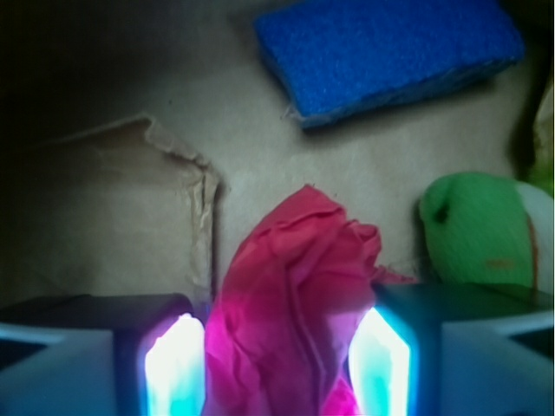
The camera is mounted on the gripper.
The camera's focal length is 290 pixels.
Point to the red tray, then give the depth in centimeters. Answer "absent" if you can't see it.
absent
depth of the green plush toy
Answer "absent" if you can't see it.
Roughly 7 centimetres.
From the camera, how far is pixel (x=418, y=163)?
Roughly 9 centimetres.
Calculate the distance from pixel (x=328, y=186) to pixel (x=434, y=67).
Roughly 4 centimetres.
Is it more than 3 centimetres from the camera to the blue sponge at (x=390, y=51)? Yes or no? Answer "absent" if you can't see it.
Yes.
